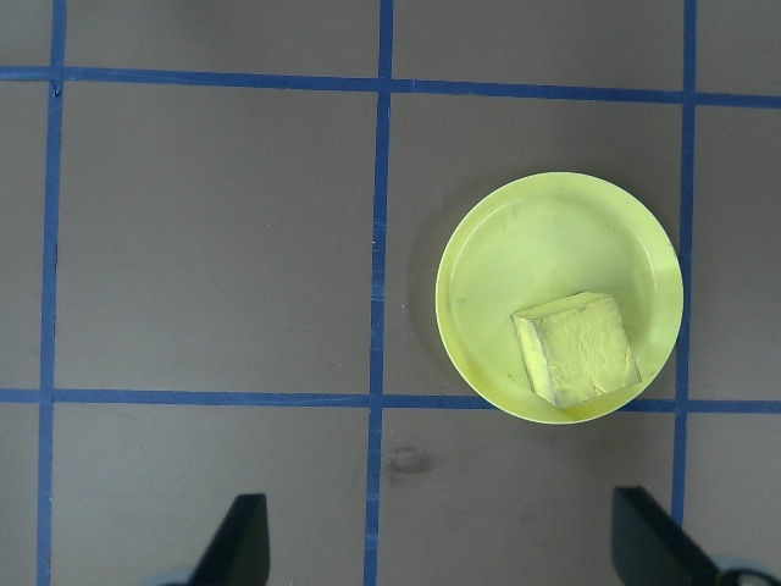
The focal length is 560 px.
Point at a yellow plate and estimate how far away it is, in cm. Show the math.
Pixel: (549, 237)
Edge pixels: (558, 172), (558, 423)
Apparent span = 423 − 172 = 251 px
True span ≈ 18.4 cm
Depth = focal length × true span / apparent span = 560 × 18.4 / 251 = 41.1 cm
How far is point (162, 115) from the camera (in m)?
0.416
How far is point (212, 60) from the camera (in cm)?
41.7
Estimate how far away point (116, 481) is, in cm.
41.8
